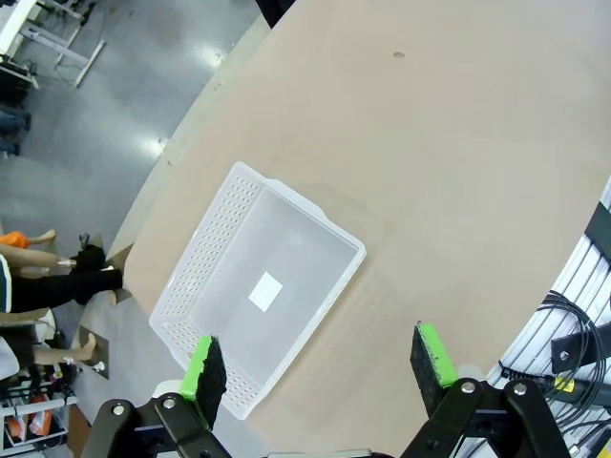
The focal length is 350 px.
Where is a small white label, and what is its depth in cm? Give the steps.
Pixel: (264, 291)
Edges: (255, 305), (274, 278)
Size in pixels = √((274 - 255)² + (305 - 278)²) = 33 px
True size ≈ 5.0 cm
Distance from the camera = focal length × true size / size in pixels = 350 × 5.0 / 33 = 53.0 cm
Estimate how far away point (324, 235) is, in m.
0.474
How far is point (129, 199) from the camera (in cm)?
182.4
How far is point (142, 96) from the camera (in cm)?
191.4
